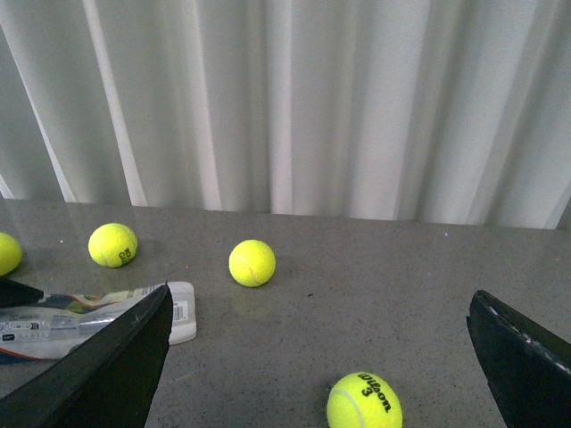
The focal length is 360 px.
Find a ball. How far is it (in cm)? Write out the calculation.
Position in the image: (363, 401)
Endpoints: (328, 399), (398, 399)
Apparent size = 398 - 328 = 70 px
Actual size ~ 6.2 cm
Distance = focal length * actual size / apparent size = 360 * 6.2 / 70 = 31.9 cm
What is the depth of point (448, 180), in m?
0.669
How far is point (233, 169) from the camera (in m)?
0.688
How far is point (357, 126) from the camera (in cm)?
63.6
